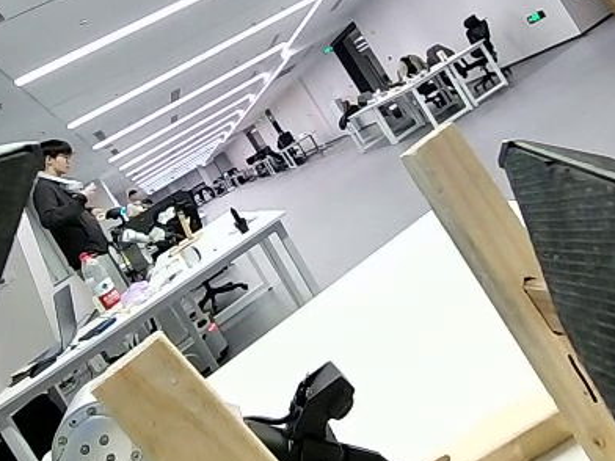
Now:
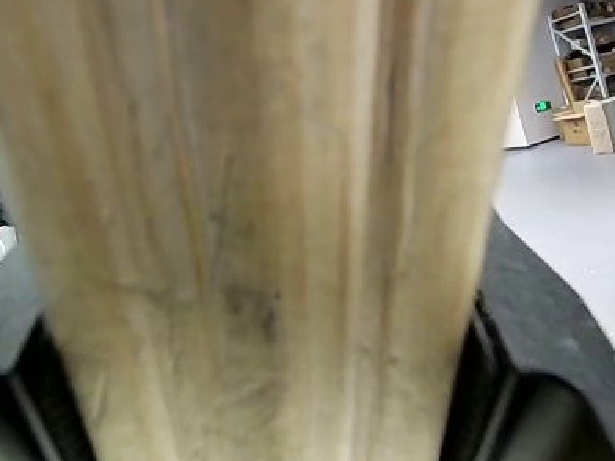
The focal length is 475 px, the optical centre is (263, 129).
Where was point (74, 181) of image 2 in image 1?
out of view
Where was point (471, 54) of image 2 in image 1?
out of view
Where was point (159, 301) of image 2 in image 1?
out of view
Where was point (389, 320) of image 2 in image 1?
out of view
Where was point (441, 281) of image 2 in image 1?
out of view
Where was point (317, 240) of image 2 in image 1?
out of view
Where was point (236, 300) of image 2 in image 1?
out of view
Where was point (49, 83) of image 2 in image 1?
out of view
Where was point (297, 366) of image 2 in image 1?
out of view
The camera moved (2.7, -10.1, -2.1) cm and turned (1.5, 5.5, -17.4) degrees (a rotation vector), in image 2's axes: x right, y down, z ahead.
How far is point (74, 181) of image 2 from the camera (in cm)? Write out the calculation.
In image 1: out of view, so can't triangulate
Estimated depth ~ 5.1 cm
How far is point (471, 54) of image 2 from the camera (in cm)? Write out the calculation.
In image 1: out of view, so can't triangulate
Estimated depth ~ 4.8 cm
